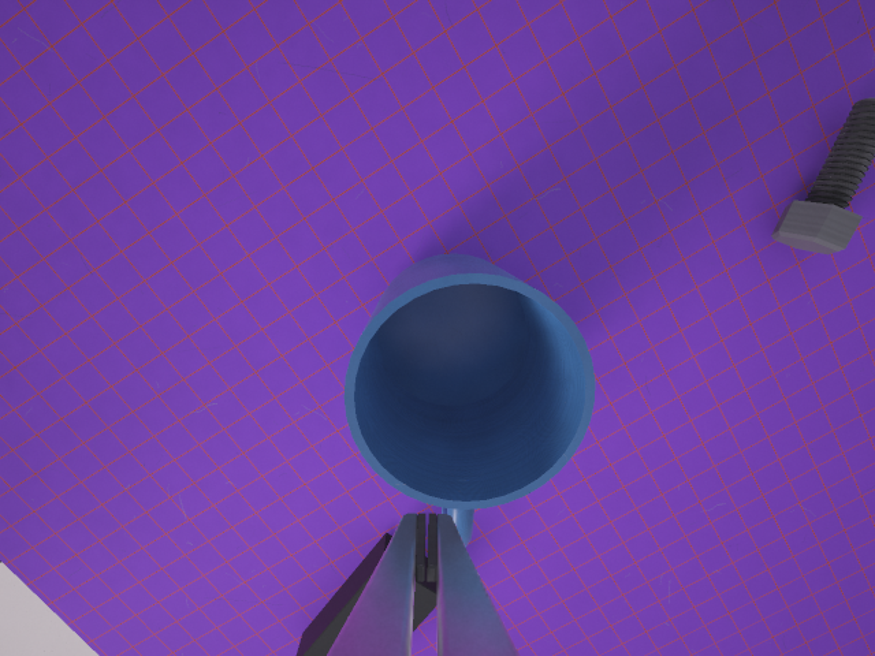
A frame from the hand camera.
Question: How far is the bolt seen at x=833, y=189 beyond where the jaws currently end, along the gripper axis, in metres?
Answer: approx. 0.100 metres

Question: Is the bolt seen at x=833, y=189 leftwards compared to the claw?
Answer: no

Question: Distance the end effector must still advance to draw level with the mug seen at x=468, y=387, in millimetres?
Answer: approx. 109 millimetres

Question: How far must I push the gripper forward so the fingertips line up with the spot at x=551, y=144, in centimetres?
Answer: approx. 11.3 centimetres

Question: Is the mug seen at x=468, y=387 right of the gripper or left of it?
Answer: right

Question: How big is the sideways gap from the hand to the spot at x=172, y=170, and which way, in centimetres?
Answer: 11.2 centimetres left

